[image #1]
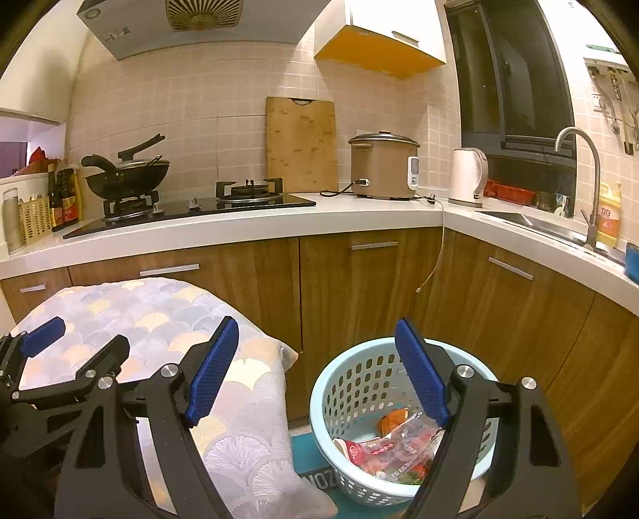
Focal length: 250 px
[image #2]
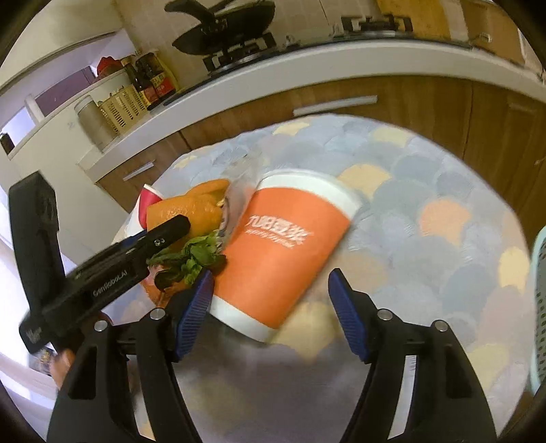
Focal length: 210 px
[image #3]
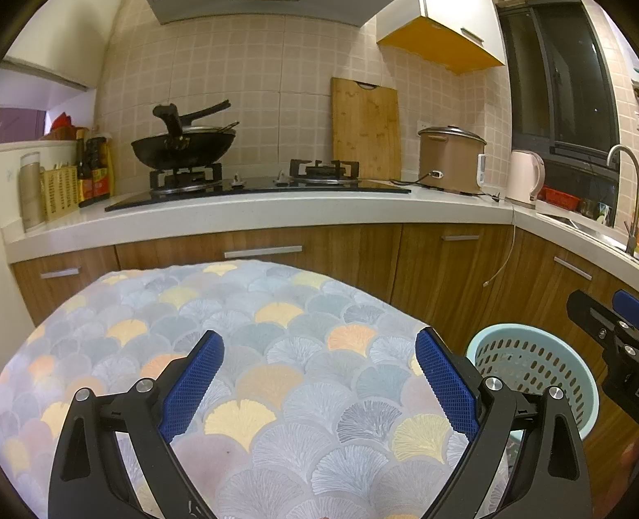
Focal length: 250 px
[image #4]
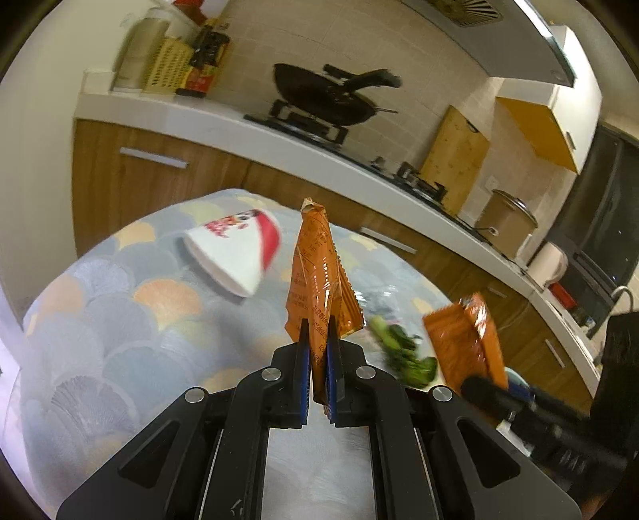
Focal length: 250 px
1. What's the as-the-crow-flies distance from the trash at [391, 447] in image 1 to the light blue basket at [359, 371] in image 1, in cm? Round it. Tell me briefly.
About 15 centimetres apart.
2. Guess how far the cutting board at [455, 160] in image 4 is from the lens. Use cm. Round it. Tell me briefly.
92 centimetres from the camera.
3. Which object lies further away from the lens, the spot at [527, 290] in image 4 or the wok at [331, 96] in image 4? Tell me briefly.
The spot at [527, 290] in image 4 is the more distant one.
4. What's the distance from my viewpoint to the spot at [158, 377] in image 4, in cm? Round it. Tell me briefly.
The camera is 12 centimetres from the spot at [158, 377] in image 4.
